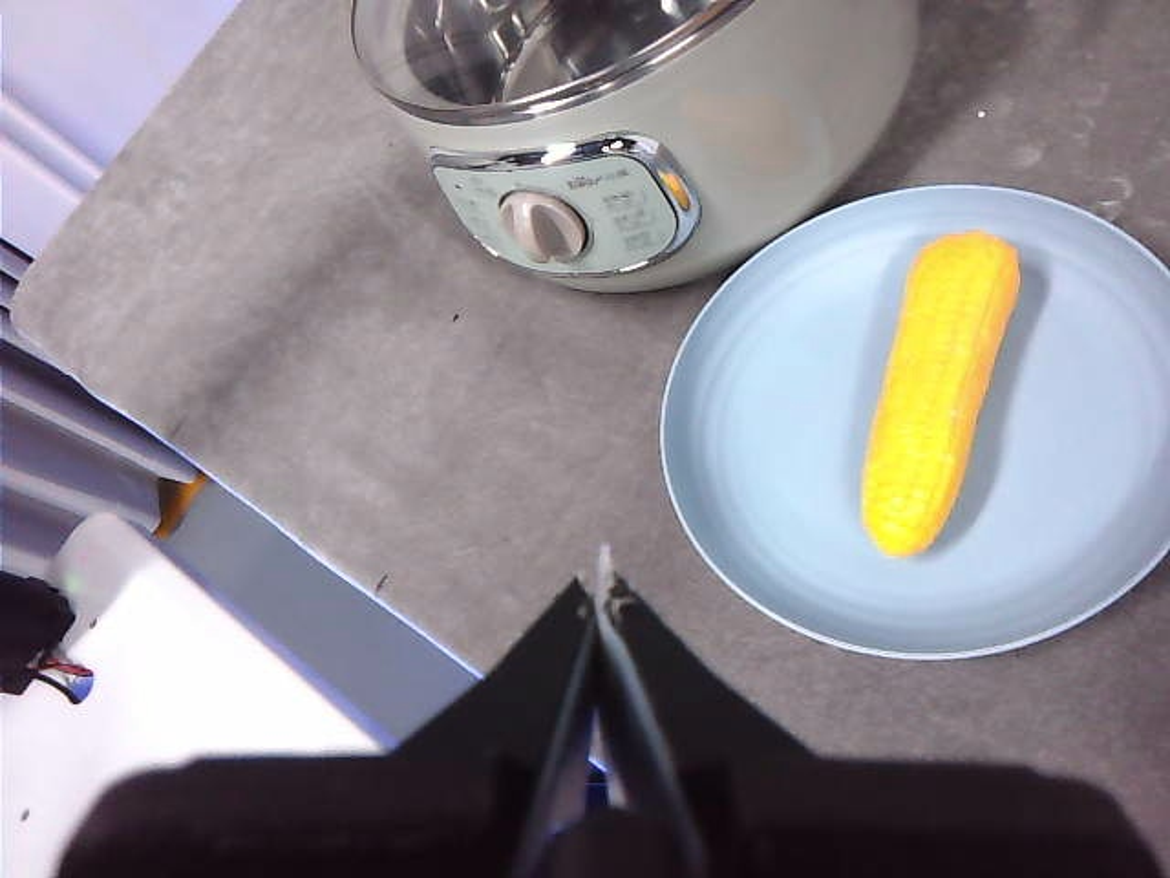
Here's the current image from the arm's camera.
Prompt: When handing tools across in bottom-to-top image order, which of the yellow corn located at column 942, row 388 or the sage-green steamer located at column 732, row 110 passes over first?
A. the sage-green steamer B. the yellow corn
Response: B. the yellow corn

Prompt: Were the wrist camera rolled upside down about its lens axis, would the sage-green steamer located at column 732, row 110 show up to the left or right of the yellow corn located at column 942, row 388?
A. right B. left
Response: A. right

Prompt: If I stand where the camera is, which way do I move my hand to go from the yellow corn located at column 942, row 388 to the sage-green steamer located at column 732, row 110, right or left?
A. right B. left
Response: B. left

